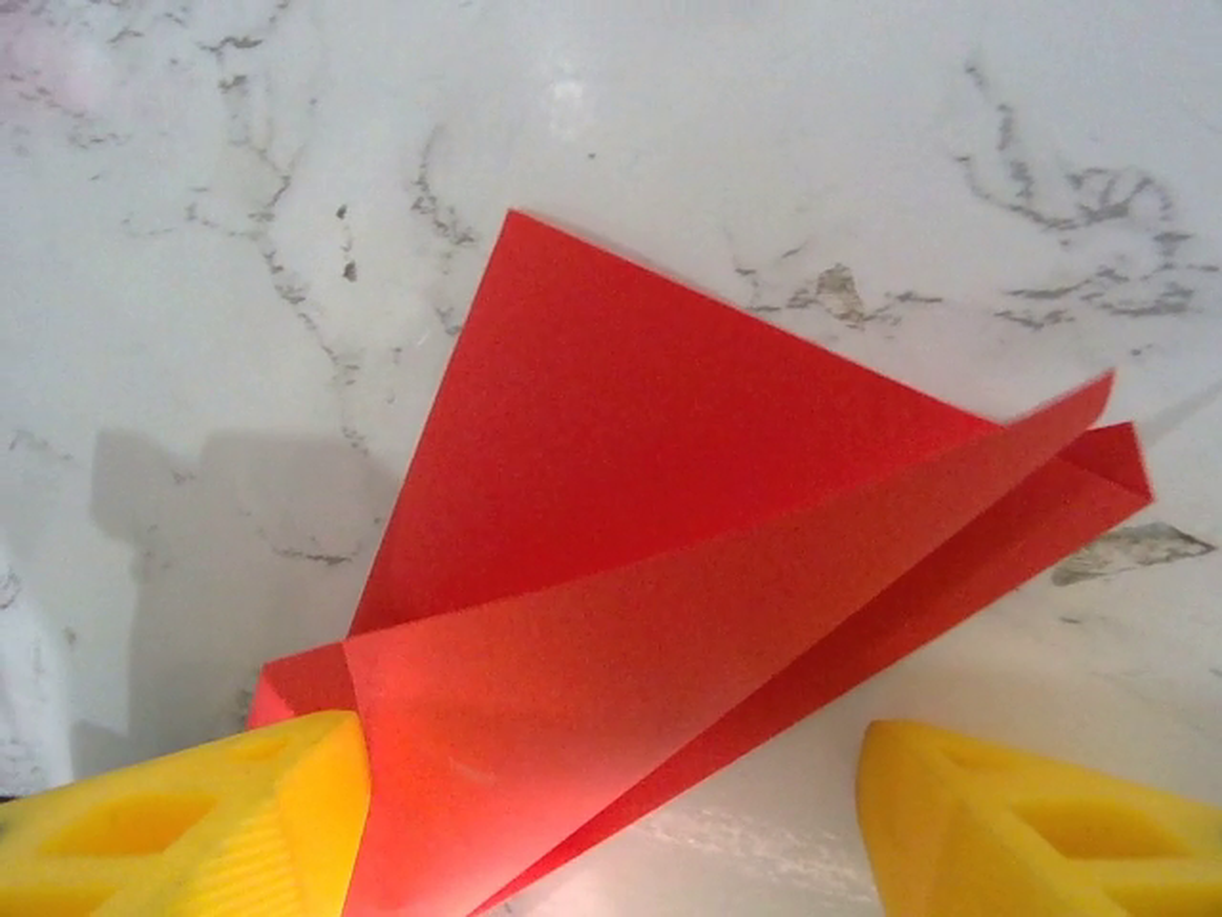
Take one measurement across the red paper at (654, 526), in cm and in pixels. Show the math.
Physical size: about 7.6 cm
Endpoints: (493, 261), (778, 731)
Apparent size = sqrt((778 - 493)^2 + (731 - 261)^2) = 550 px
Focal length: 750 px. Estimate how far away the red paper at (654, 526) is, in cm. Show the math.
Depth = focal length * physical size / apparent size = 750 * 7.6 / 550 = 10.4 cm
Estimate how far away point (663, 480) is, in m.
0.10
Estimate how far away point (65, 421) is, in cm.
16.4
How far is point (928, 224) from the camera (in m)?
0.09
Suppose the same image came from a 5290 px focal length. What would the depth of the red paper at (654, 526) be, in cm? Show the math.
Depth = focal length * physical size / apparent size = 5290 * 7.6 / 550 = 73.1 cm
